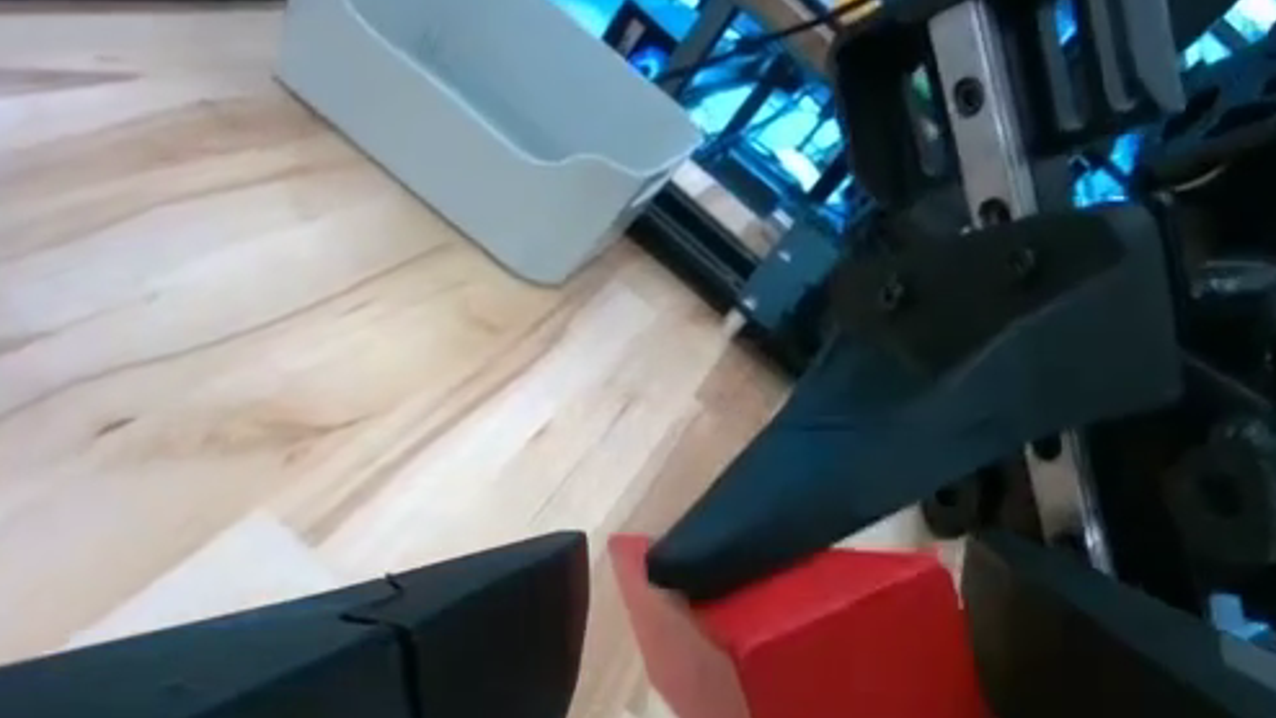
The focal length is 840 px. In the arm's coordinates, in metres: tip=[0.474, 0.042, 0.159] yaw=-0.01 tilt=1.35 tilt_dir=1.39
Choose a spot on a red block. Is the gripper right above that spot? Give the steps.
Red block: at (833, 685)
Going straight down, the gripper lands at: (775, 568)
Error right in the picture ≈ 0.000 m
Error up in the picture ≈ -0.023 m
Picture right, in the arm's axes = (cos(yaw), sin(yaw)) = (cos(-0.01), sin(-0.01)) = (1.000, -0.010)
Picture up, in the arm's axes = (-sin(yaw), cos(yaw)) = (0.010, 1.000)
Move = error right * picture right + error up * picture up = 0.000 * (1.000, -0.010) + (-0.023) * (0.010, 1.000) = (0.000, -0.023) m
Goal = tip + move = (0.474, 0.042) + (0.000, -0.023) = (0.474, 0.019) m
Distance to move = sqrt(0.000^2 + (-0.023)^2) = 0.023 m
Lined up (within 0.02 m)? 0.023 >= 0.02, so no
